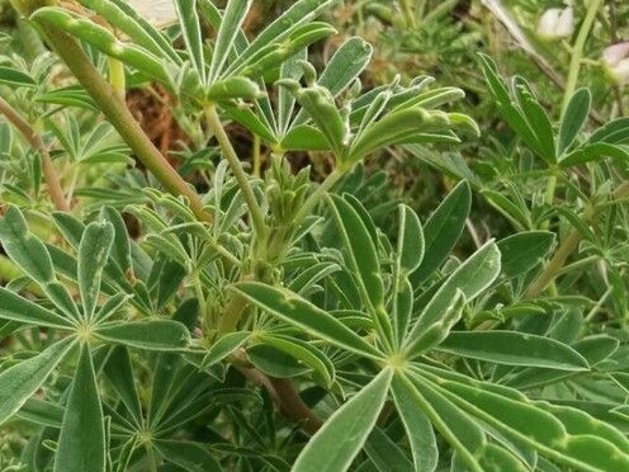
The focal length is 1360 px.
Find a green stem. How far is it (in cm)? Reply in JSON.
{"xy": [122, 117], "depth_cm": 29.6}
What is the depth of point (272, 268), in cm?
29.1
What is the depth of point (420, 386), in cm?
27.0
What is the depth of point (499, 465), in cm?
24.9
